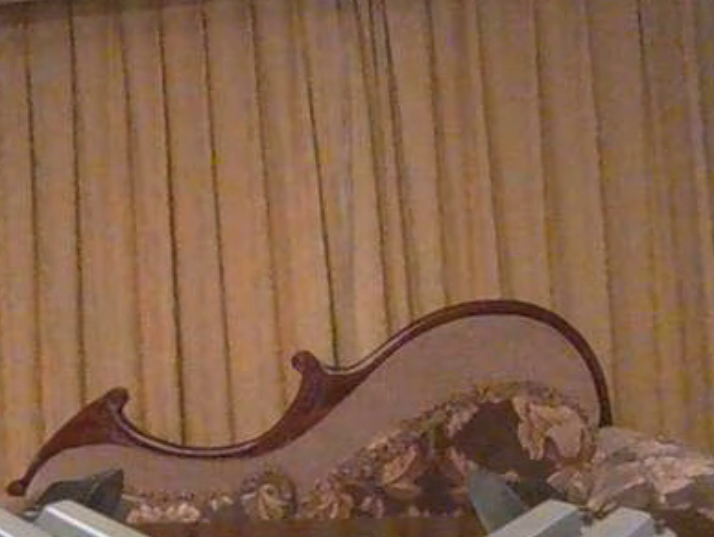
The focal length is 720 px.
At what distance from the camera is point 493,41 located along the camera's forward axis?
2.677 meters

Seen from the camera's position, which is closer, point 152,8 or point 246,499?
point 246,499

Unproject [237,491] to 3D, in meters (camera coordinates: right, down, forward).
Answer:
(-0.304, 0.570, 1.786)

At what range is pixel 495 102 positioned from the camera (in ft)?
8.715

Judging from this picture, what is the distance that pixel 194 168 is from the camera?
2612 mm

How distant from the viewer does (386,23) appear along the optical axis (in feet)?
8.792

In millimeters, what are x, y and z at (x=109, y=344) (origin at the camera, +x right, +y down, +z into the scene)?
(-912, 278, 2567)

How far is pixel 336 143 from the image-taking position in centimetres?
262.6

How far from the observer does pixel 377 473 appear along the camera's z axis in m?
1.746

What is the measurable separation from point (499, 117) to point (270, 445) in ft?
4.661

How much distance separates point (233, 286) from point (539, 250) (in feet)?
3.543

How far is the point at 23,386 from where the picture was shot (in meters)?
2.562

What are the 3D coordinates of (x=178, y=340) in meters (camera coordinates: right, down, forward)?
(-0.653, 0.262, 2.570)

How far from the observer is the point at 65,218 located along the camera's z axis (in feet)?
8.519

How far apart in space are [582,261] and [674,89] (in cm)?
66.3

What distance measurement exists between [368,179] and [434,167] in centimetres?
23.6

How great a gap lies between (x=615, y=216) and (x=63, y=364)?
2037 mm

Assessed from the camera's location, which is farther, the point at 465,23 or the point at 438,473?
the point at 465,23

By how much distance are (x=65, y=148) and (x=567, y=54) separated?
183.4cm

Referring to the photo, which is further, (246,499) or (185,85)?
(185,85)

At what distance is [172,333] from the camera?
2.561 metres
